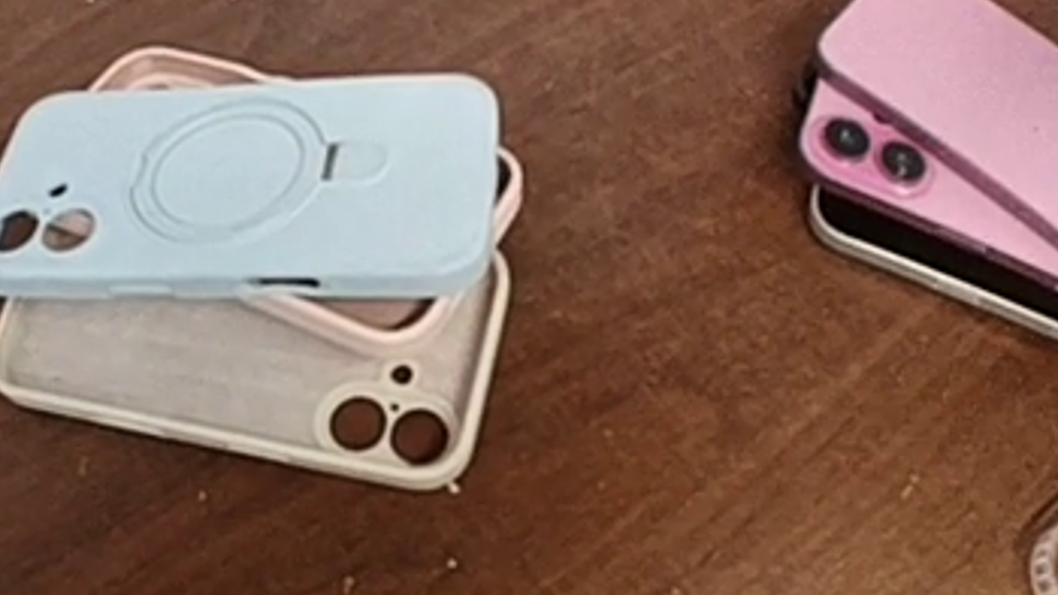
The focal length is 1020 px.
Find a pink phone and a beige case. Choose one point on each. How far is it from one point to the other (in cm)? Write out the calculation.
Pink phone: pixel (986, 95), depth ~ 26.6 cm
Beige case: pixel (207, 373), depth ~ 29.1 cm
Offset across the image ~ 24.9 cm
Depth offset = 29.1 - 26.6 = 2.5 cm
Straight-line distance = sqrt(offset across the image**2 + depth offset**2) = sqrt(24.9**2 + 2.5**2) = 25.0 cm
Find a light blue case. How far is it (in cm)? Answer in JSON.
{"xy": [340, 191], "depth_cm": 26.6}
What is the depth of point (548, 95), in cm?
31.5
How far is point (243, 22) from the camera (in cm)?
33.7
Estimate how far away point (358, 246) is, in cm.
25.7
